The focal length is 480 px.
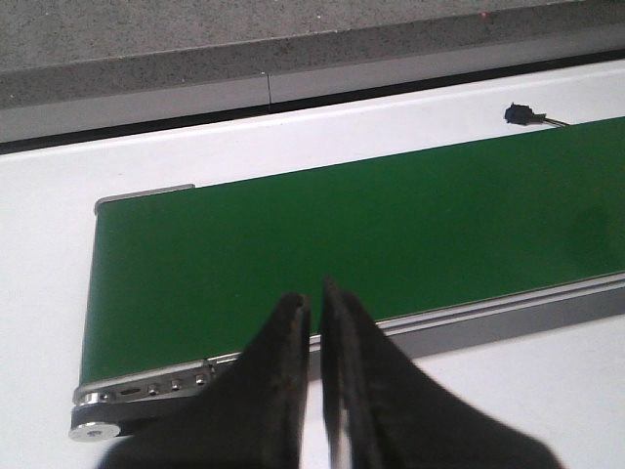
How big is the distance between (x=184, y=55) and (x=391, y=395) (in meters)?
0.473

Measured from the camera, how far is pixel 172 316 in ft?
1.048

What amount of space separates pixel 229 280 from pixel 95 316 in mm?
90

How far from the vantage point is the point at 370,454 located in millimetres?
64

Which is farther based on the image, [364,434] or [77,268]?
[77,268]

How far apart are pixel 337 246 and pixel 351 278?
0.096 ft

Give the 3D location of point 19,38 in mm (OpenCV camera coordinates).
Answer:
(-303, -179, 496)

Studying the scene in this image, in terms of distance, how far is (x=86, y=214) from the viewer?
467mm

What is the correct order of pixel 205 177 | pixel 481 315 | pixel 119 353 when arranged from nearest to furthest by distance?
pixel 119 353, pixel 481 315, pixel 205 177

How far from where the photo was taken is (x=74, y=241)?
0.446 meters

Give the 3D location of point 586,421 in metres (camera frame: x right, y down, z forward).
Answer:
(0.189, 0.145, 0.335)

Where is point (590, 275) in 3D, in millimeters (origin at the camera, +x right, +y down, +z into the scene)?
(191, 43, 334)

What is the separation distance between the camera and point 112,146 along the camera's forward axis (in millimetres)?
531

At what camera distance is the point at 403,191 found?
15.23 inches

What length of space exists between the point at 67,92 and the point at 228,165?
175mm

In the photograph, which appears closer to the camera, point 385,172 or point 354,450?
point 354,450

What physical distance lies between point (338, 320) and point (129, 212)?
1.047 feet

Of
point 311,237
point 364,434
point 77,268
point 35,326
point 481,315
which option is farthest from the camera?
point 77,268

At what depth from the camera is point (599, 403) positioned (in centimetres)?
34.2

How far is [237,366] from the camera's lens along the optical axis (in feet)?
0.260

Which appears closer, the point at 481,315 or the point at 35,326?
the point at 481,315

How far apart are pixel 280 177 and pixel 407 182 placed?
0.105 m

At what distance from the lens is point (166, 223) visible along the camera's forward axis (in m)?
0.371
